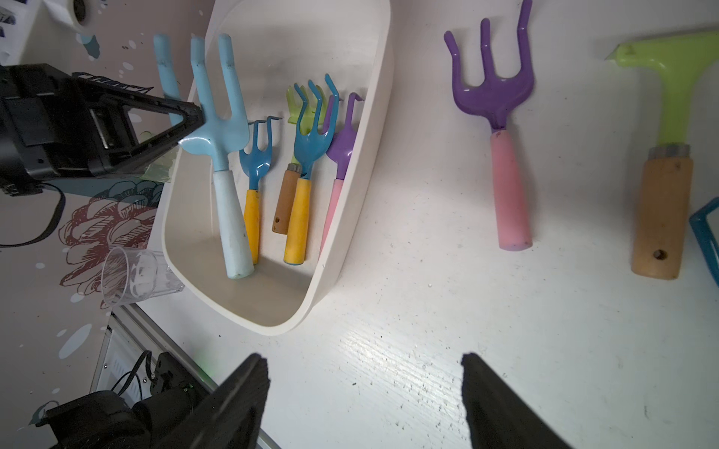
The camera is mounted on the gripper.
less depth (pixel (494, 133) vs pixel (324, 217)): pixel (494, 133)
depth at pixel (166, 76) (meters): 0.209
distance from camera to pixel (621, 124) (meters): 0.208
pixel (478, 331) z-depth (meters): 0.237
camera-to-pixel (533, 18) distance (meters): 0.246
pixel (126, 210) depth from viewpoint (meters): 0.513
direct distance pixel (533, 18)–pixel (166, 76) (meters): 0.341
